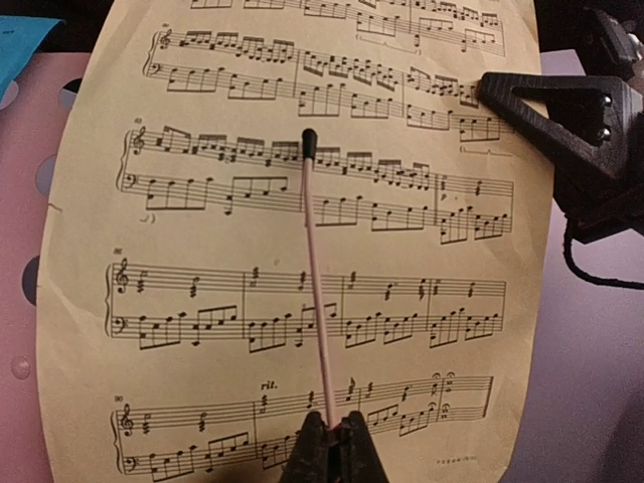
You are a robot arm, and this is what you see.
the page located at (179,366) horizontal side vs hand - left
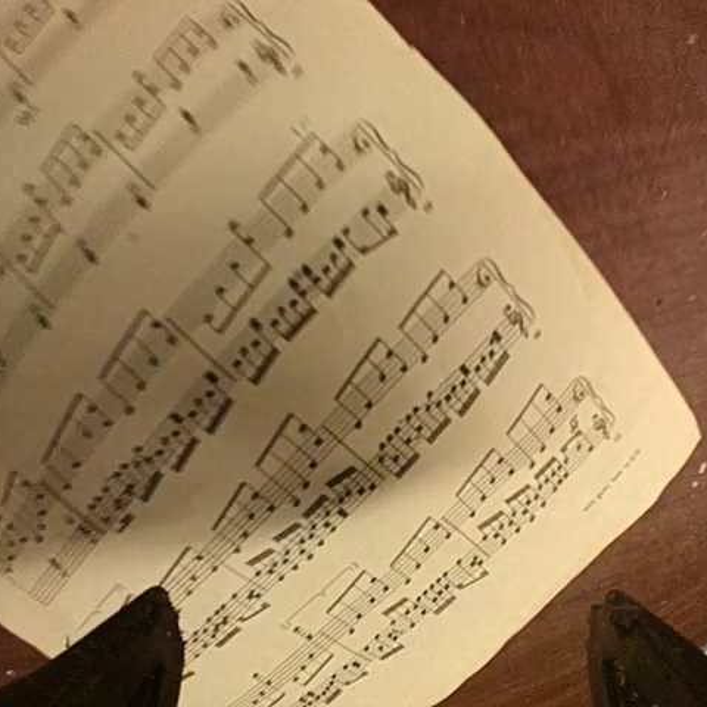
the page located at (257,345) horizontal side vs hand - left
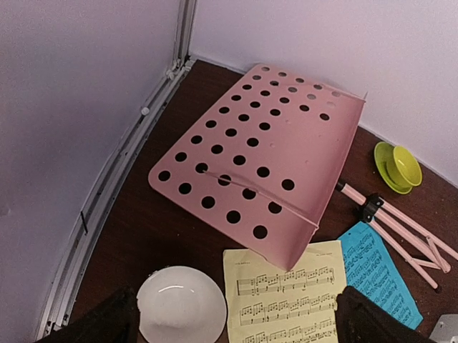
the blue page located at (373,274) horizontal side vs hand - right
